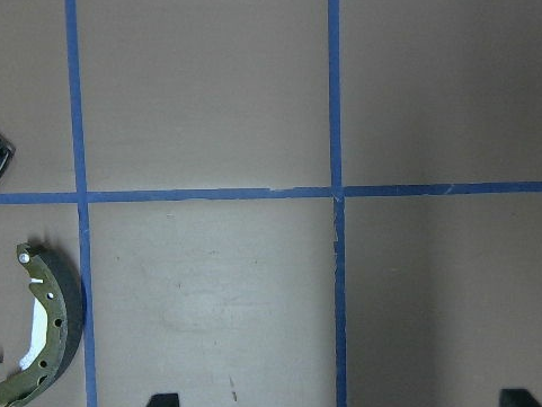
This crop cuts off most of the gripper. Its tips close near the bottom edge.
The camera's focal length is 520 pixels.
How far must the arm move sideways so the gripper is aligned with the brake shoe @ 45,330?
247 millimetres left
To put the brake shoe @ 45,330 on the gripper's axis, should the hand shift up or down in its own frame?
down
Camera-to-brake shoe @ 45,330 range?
about 484 millimetres
